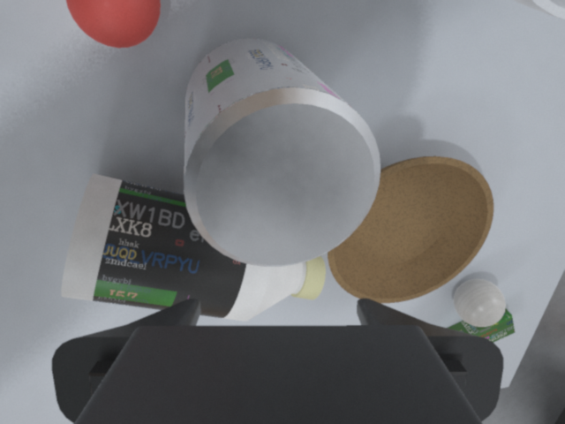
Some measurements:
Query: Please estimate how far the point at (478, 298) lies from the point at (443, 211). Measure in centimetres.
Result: 8.5
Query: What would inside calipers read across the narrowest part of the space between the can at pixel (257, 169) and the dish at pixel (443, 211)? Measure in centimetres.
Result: 4.0
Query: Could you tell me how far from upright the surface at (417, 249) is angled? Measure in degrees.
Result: 89
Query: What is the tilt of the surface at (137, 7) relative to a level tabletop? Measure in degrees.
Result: 36
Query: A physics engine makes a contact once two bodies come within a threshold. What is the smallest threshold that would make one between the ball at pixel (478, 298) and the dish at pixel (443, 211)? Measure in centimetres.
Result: 3.8
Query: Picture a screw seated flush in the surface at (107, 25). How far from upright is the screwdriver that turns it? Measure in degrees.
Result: 25
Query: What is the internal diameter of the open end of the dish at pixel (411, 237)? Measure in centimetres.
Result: 11.1
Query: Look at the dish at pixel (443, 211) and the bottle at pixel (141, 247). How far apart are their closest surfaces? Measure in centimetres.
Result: 0.4
